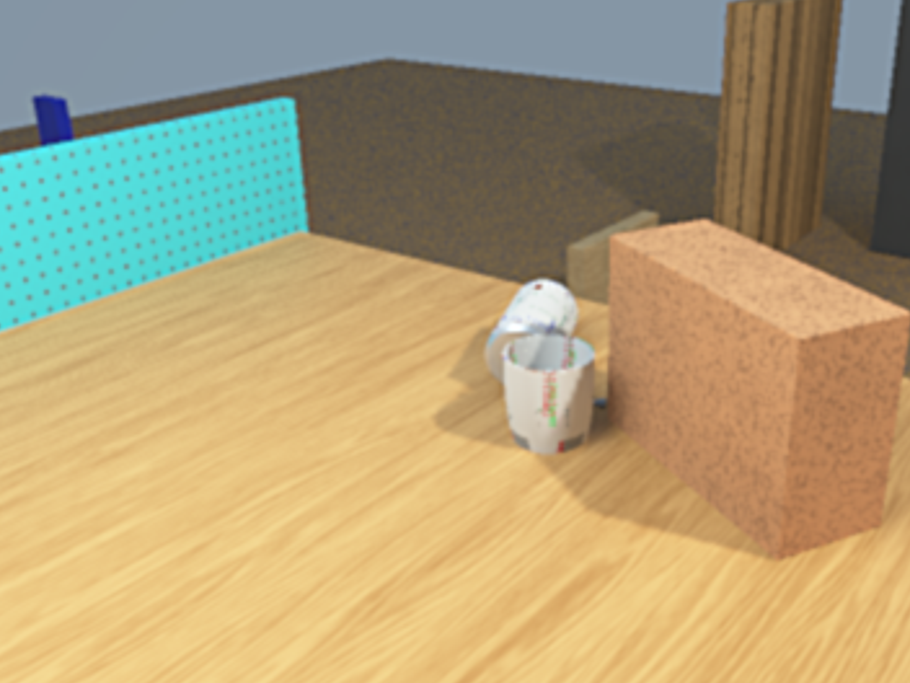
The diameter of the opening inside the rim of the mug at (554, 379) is 2.8 inches.
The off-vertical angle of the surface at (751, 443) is 0°.
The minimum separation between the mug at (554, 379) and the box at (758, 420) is 0.8 inches.
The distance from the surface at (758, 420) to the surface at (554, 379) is 7.1 inches.
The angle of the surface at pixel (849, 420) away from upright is 0°.
